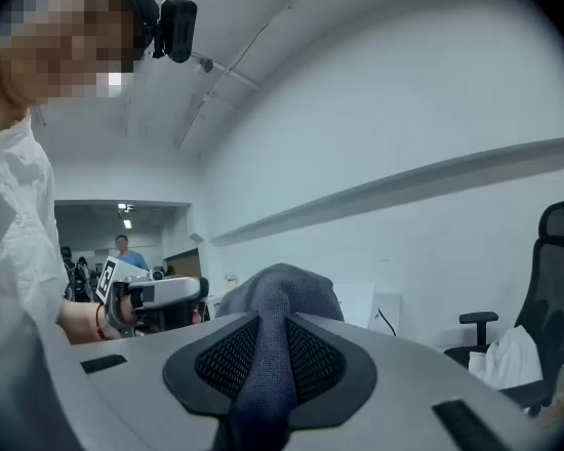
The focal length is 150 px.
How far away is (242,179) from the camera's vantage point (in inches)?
68.30

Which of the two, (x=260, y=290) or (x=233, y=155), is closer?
(x=260, y=290)

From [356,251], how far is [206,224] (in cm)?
223.9

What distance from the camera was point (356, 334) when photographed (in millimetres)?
67

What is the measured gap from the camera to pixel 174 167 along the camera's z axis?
223.4cm

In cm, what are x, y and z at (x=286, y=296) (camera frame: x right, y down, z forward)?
(0.4, 5.4, 11.1)

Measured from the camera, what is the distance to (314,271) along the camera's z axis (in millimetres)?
1293

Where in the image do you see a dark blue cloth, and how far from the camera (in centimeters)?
(281, 286), 11.6 centimeters

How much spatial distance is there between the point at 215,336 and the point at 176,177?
2897 millimetres

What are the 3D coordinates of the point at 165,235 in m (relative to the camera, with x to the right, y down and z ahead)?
(-4.373, 0.314, 4.948)

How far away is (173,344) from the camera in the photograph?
4.8cm

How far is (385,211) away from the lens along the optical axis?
3.124 ft

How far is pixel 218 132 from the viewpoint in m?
2.177

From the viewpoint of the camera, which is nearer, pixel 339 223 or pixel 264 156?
pixel 339 223

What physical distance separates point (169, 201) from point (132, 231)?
4.521 meters

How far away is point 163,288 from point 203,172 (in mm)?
2886

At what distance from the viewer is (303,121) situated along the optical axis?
119.7 cm

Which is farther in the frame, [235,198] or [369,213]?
[235,198]
